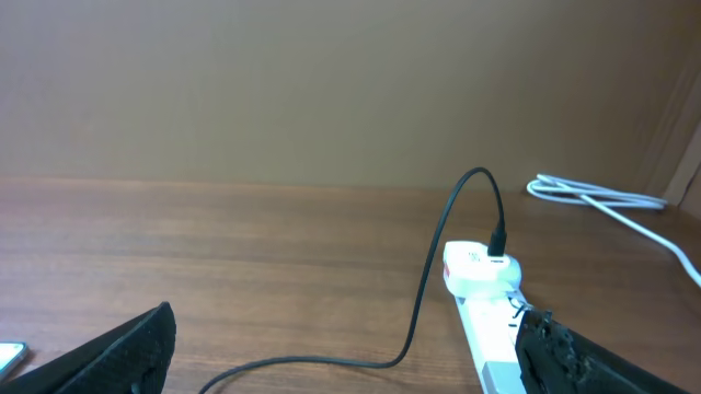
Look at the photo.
Query: How far off is the socket at <489, 306> from whoever took this picture? Give it in centimetres. Reply in plain English.
Result: That's 33.3 centimetres.
Query: does the spot at <452, 16> sit further than 30 centimetres away from the lens
Result: Yes.
Query: Does the gap between the lens and the spot at <302, 267> exceed 76 centimetres?
Result: No.
Query: What is the depth value of the spot at <264, 310>? Give it in centimetres. Reply in plain English.
Result: I'd say 35.9 centimetres.
Query: Check whether the spot at <136, 106> lies at a greater depth than the spot at <237, 258>.
Result: Yes.
